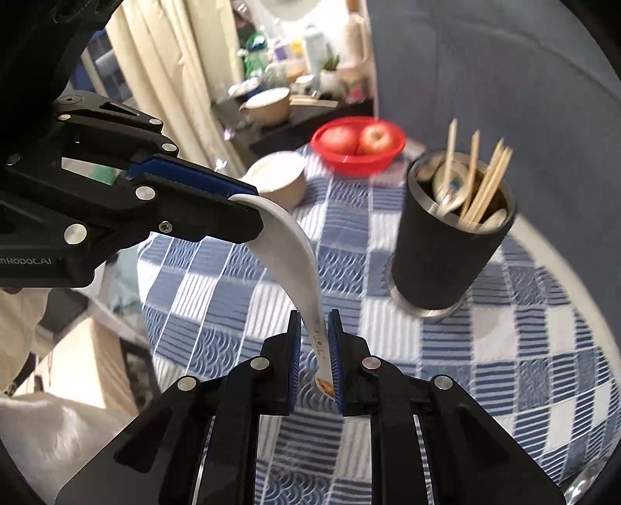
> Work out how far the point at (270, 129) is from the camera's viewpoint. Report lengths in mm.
487 mm
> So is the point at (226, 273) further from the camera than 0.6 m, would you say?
No
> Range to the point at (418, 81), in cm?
35.1 cm
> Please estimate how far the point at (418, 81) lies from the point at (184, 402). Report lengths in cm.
56.6 cm
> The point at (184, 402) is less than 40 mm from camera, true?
No
